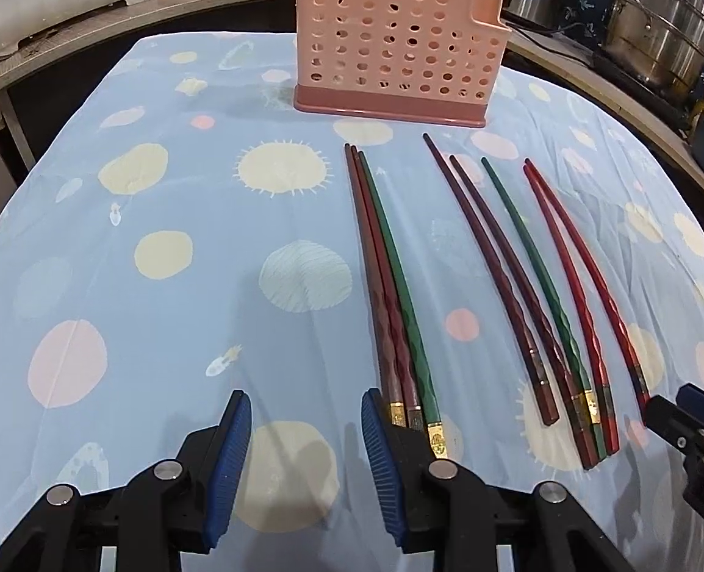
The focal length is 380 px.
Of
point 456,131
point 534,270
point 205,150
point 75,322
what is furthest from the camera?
point 456,131

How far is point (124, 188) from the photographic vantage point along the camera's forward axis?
0.709ft

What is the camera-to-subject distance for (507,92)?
1.280 ft

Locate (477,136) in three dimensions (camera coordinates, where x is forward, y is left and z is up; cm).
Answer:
(31.6, -12.0, 13.7)

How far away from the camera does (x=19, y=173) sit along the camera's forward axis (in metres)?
0.400

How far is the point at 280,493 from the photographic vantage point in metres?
0.128

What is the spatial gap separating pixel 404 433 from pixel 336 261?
0.127 meters

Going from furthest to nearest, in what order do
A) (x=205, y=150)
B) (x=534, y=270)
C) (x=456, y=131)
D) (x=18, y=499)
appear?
(x=456, y=131)
(x=205, y=150)
(x=534, y=270)
(x=18, y=499)

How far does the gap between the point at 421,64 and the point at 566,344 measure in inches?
9.62

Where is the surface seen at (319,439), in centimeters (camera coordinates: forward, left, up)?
(14.4, 1.2, -6.3)

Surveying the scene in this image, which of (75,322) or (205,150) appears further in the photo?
(205,150)

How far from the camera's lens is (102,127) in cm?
25.8

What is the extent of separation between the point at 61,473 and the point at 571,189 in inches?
16.11

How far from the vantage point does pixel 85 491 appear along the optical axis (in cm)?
10.7

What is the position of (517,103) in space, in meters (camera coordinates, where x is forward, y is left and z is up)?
(0.383, -0.204, 0.217)

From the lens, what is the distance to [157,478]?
66mm

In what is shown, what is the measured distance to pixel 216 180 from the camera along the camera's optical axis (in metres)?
0.233

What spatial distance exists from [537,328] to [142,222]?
0.796ft

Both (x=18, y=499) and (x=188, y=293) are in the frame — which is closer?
(x=18, y=499)

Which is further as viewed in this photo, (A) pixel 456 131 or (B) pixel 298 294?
(A) pixel 456 131

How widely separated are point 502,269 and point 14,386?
0.278m

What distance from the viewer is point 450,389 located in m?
0.169

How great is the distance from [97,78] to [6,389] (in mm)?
509
